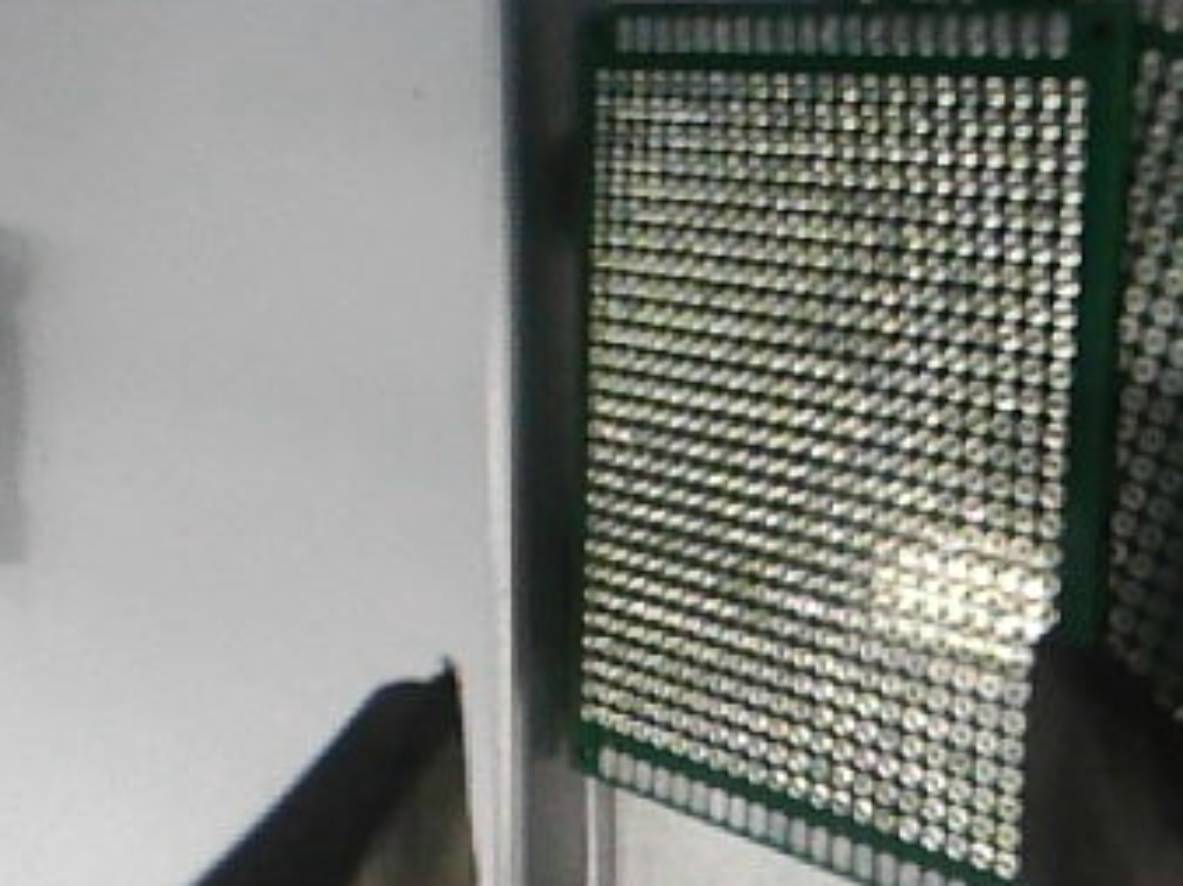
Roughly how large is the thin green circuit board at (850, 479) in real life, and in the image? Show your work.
Physical size ≈ 8.0 cm
Edge pixels: (844, 874), (859, 13)
Size in the image = √((859 - 844)² + (874 - 13)²) = 861 px
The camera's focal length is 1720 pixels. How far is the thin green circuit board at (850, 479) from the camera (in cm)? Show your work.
Depth = focal length · physical size / size in the image = 1720 · 8.0 / 861 = 16.0 cm
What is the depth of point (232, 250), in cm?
22.7
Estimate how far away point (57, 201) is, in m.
0.25
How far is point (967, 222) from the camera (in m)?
0.15
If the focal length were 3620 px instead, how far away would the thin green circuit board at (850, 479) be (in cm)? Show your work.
Depth = focal length · physical size / size in the image = 3620 · 8.0 / 861 = 33.6 cm
